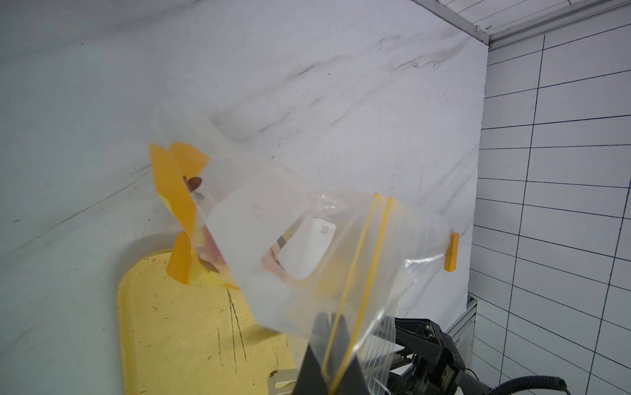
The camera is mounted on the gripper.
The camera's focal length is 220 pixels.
Input: Depth to the surface at (x=117, y=361), please. Measure in cm.
Output: 20.3cm
Input: Please give distance of the surface at (x=117, y=361) from the surface at (x=225, y=319). Measure in cm.
Output: 9.3cm
Input: Estimate depth: the surface at (x=429, y=310). Measure in cm.
Output: 55.0cm
Input: From this vantage point, how far off is the surface at (x=459, y=21)? Measure in cm.
Output: 47.7cm
Input: Is the surface at (x=225, y=319) set back farther from the camera than the surface at (x=104, y=63)? Reply YES or NO.
Output: YES
Input: Compare the surface at (x=132, y=89) with the surface at (x=469, y=210): which one is closer to the camera?
Output: The surface at (x=132, y=89)
